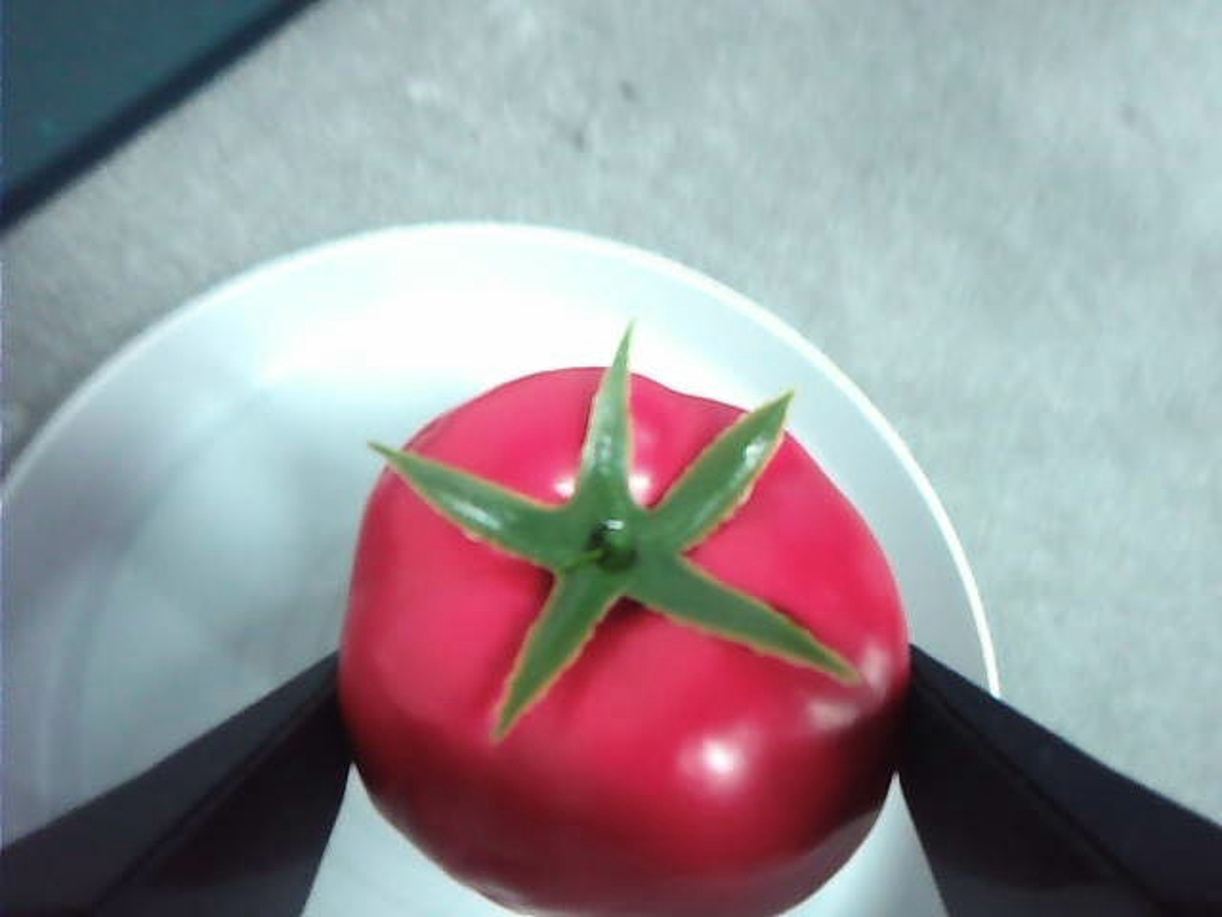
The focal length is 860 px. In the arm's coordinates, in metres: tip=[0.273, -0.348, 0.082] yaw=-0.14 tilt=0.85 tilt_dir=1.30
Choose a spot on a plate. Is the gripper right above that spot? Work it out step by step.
Plate: at (193, 480)
Going straight down, the gripper lands at: (632, 667)
Gap right in the image ≈ -0.080 m
Gap up in the image ≈ 0.046 m
Image right, in the arm's axes = (cos(yaw), sin(yaw)) = (cos(-0.14), sin(-0.14)) = (0.990, -0.140)
Image up, in the arm's axes = (-sin(yaw), cos(yaw)) = (0.140, 0.990)
Move = gap right * image right + gap up * image up = -0.080 * (0.990, -0.140) + 0.046 * (0.140, 0.990) = (-0.073, 0.057) m
Target = tip + move = (0.273, -0.348) + (-0.073, 0.057) = (0.200, -0.291) m
Distance to move = sqrt((-0.073)^2 + 0.057^2) = 0.093 m
Lined up (within 0.02 m)? 0.093 >= 0.02, so no
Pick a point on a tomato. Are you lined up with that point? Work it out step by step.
Tomato: at (621, 652)
Going straight down, the gripper lands at: (632, 667)
Gap right in the image ≈ -0.006 m
Gap up in the image ≈ -0.006 m
Image right, in the arm's axes = (cos(yaw), sin(yaw)) = (cos(-0.14), sin(-0.14)) = (0.990, -0.140)
Image up, in the arm's axes = (-sin(yaw), cos(yaw)) = (0.140, 0.990)
Move = gap right * image right + gap up * image up = -0.006 * (0.990, -0.140) + (-0.006) * (0.140, 0.990) = (-0.007, -0.005) m
Target = tip + move = (0.273, -0.348) + (-0.007, -0.005) = (0.266, -0.353) m
Distance to move = sqrt((-0.007)^2 + (-0.005)^2) = 0.009 m
Lined up (within 0.02 m)? 0.009 < 0.02, so yes
